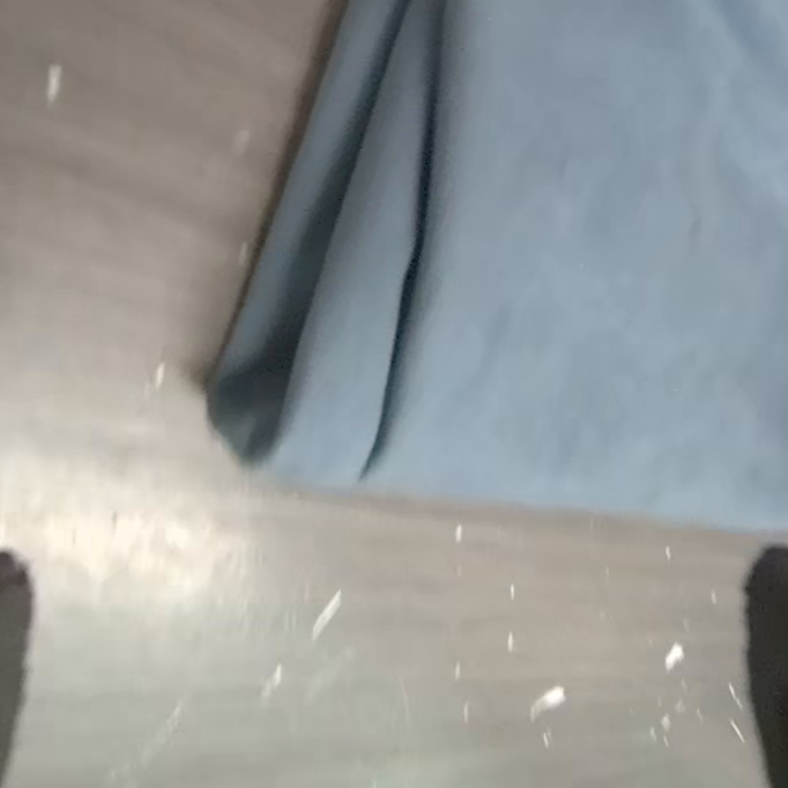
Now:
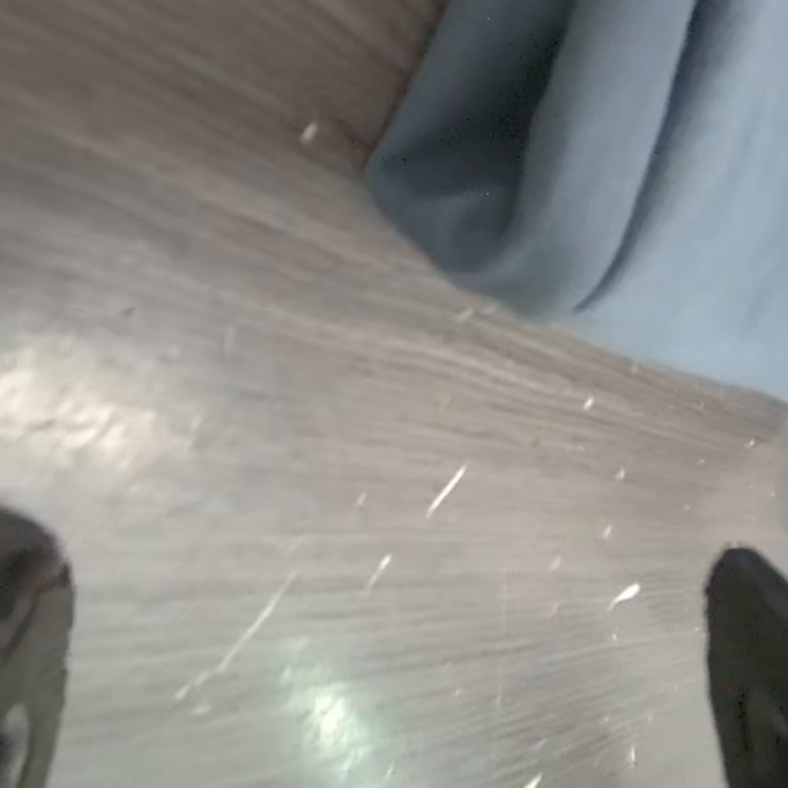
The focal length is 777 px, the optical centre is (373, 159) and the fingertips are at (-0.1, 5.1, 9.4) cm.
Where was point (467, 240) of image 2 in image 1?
[256, 440]
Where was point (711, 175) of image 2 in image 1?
[459, 364]
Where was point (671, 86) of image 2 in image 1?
[399, 311]
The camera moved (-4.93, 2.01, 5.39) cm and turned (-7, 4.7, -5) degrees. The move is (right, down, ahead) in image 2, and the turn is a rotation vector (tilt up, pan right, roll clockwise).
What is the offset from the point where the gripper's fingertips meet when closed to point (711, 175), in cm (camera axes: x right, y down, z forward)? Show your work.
Match in image 1: (459, 364)
Lens distortion: small
With the camera's turn undone = (459, 364) rotated by (7, -4.7, 5) degrees = (380, 268)
Parallax in x = 380 - 711 = -331 px
Pixels from centre = 380 - 373 = 7 px
Depth = (focal length · move right - pixels from centre · move ahead) / parallax = (777 · (-4.93) - 7 · 5.39) / (-331) = (-3830.61 - 37.73) / (-331) = -3868.34 / (-331) = 11.7 cm
Right of the camera = (x - centre x) · depth / focal length = (711 - 373) · 11.7 / 777 = 5.1 cm
Down from the camera = (y - centre y) · depth / focal length = (175 - 159) · 11.7 / 777 = 0.2 cm
Offset = (right, down, depth) - fingertips = (5.1, 0.2, 11.7) - (-0.1, 5.1, 9.4) = (5.2, -4.9, 2.3) cm
Between the fingers? no
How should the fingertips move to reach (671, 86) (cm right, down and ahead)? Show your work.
Match in image 1: (399, 311)
Lens distortion: small
With the camera's turn undone = (399, 311) rotated by (7, -4.7, 5) degrees = (326, 213)
Parallax in x = 326 - 671 = -345 px
Pixels from centre = 326 - 373 = -47 px
Depth = (focal length · move right - pixels from centre · move ahead) / parallax = (777 · (-4.93) - (-47) · 5.39) / (-345) = (-3830.61 - (-253.33)) / (-345) = -3577.28 / (-345) = 10.4 cm
Right of the camera = (x - centre x) · depth / focal length = (671 - 373) · 10.4 / 777 = 4.0 cm
Down from the camera = (y - centre y) · depth / focal length = (86 - 159) · 10.4 / 777 = -1.0 cm
Offset = (right, down, depth) - fingertips = (4.0, -1.0, 10.4) - (-0.1, 5.1, 9.4) = (4.1, -6.1, 1.0) cm
Between the fingers? no
